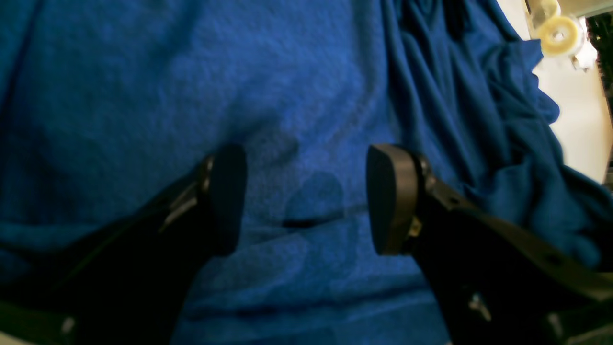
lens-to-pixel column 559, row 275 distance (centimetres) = 4.8
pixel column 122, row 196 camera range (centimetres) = 12.8
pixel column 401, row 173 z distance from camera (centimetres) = 8.3
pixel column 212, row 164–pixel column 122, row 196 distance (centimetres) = 7.8
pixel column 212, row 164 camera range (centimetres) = 8.3
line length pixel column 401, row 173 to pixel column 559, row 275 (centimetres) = 4.4
